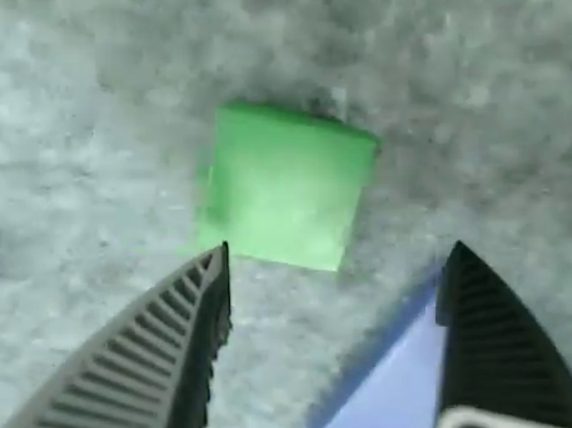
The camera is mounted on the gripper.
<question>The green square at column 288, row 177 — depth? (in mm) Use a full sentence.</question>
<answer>From the viewpoint of this photo, the green square at column 288, row 177 is 127 millimetres away.</answer>
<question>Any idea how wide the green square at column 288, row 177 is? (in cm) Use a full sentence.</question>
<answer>In reality, the green square at column 288, row 177 is 3.5 centimetres wide.</answer>
